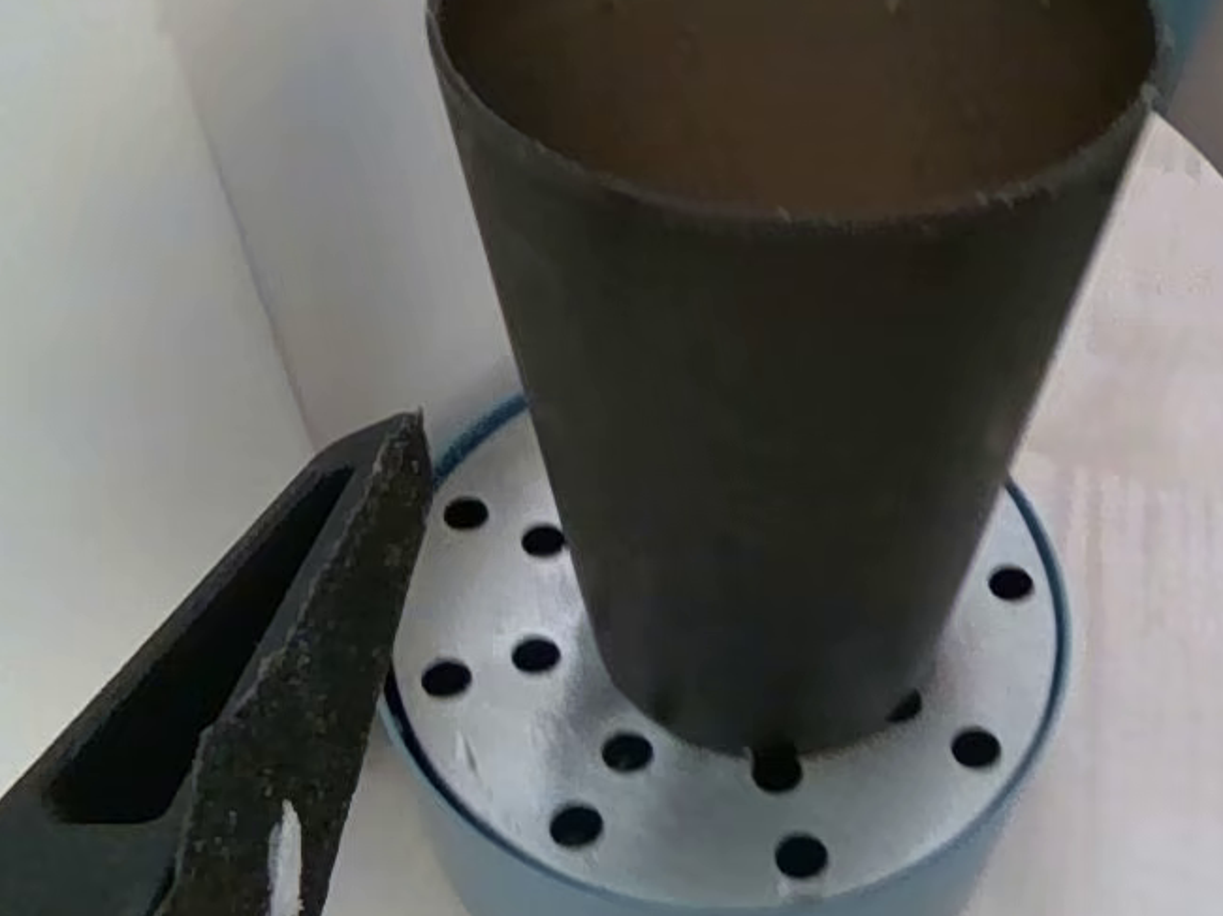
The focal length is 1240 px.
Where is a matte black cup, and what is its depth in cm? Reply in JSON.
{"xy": [802, 51], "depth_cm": 16.8}
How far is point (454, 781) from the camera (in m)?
0.19
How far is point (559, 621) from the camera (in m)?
0.21
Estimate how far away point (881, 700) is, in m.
0.19
